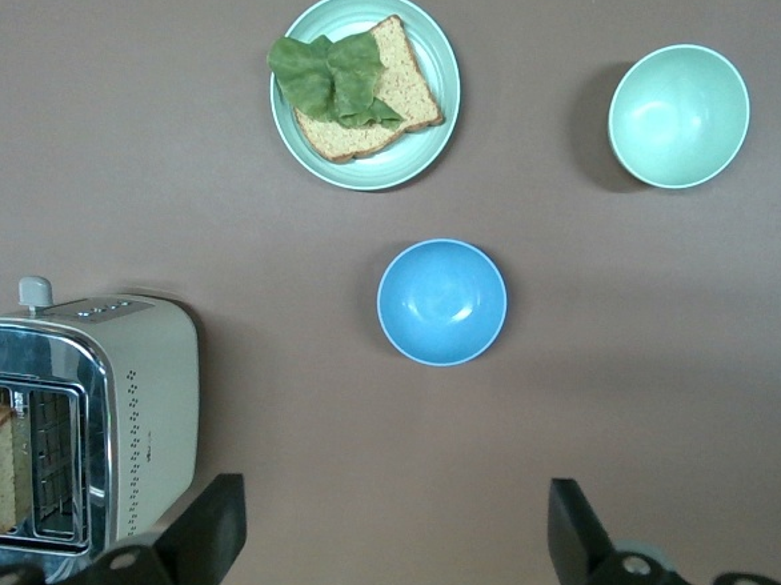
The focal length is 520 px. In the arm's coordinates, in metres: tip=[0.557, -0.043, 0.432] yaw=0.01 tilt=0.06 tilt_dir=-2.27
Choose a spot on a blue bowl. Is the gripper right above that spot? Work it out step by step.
Blue bowl: at (443, 291)
Where the gripper would land: (436, 316)
Gap right in the image ~ 0.008 m
Gap up in the image ~ 0.028 m
Image right, in the arm's axes = (cos(yaw), sin(yaw)) = (cos(0.01), sin(0.01)) = (1.000, 0.010)
Image up, in the arm's axes = (-sin(yaw), cos(yaw)) = (-0.010, 1.000)
Move = gap right * image right + gap up * image up = 0.008 * (1.000, 0.010) + 0.028 * (-0.010, 1.000) = (0.008, 0.028) m
Goal = tip + move = (0.557, -0.043) + (0.008, 0.028) = (0.565, -0.015) m
Distance to move = sqrt(0.008**2 + 0.028**2) = 0.029 m
Lined up (within 0.02 m)? 0.029 >= 0.02, so no
